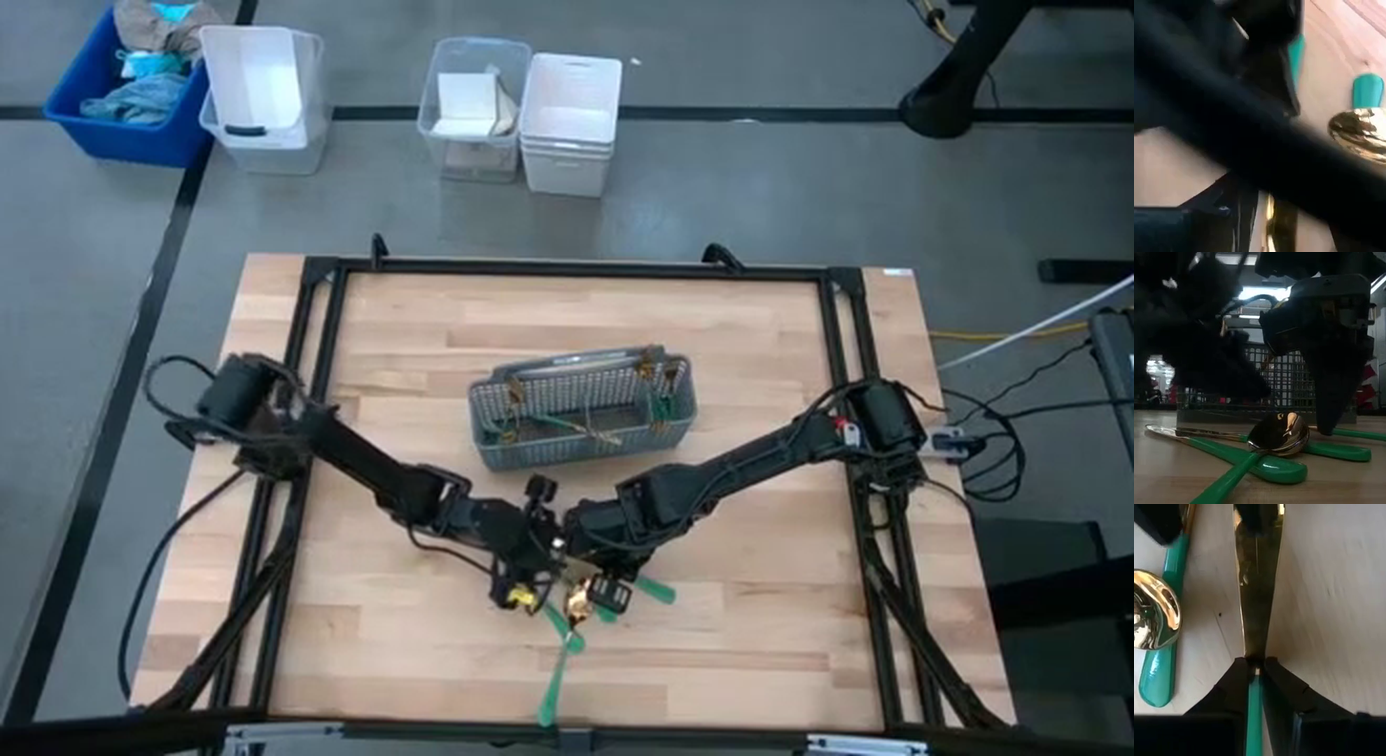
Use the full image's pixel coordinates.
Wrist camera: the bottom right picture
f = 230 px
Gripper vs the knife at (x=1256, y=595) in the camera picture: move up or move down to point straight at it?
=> up
